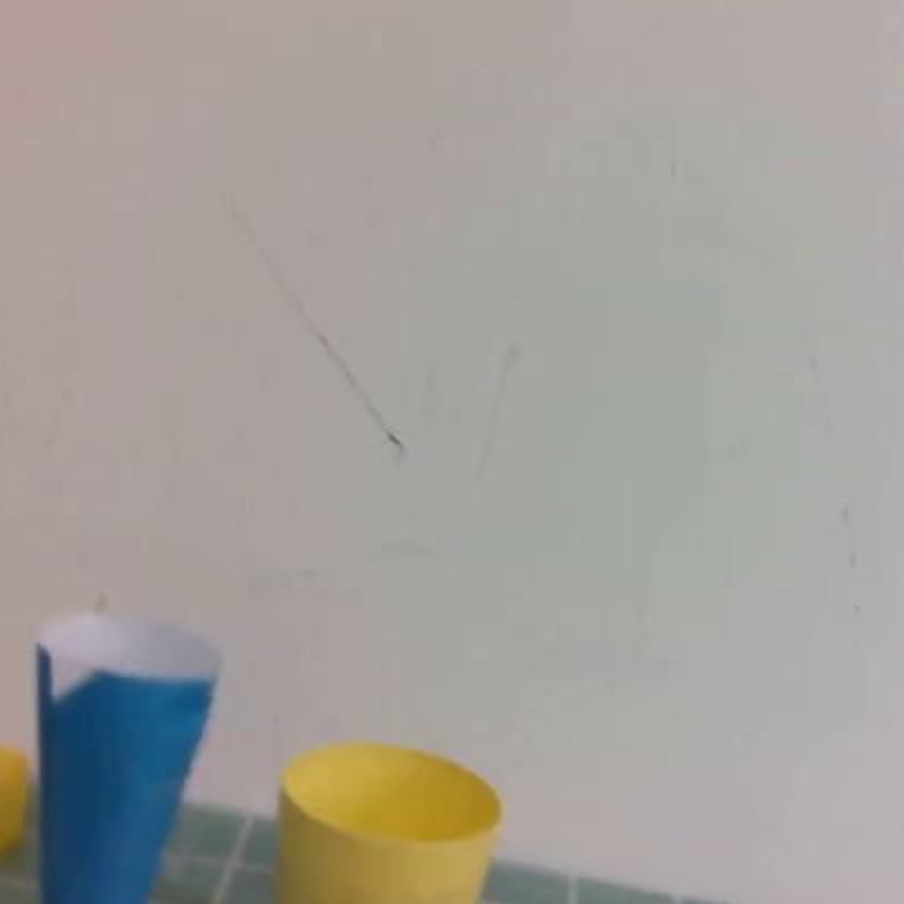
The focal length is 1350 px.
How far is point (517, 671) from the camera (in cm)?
62.9
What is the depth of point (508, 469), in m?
0.607
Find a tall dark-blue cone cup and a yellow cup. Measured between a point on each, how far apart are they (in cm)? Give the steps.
Tall dark-blue cone cup: at (113, 786), depth: about 43.5 cm
Yellow cup: at (384, 873), depth: about 45.0 cm
Gap in the image plane: about 9.0 cm
Depth gap = 45.0 - 43.5 = 1.5 cm
Total distance = sqrt(gap in the image plane^2 + depth gap^2) = sqrt(9.0^2 + 1.5^2) = 9.1 cm
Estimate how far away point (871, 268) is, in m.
0.595
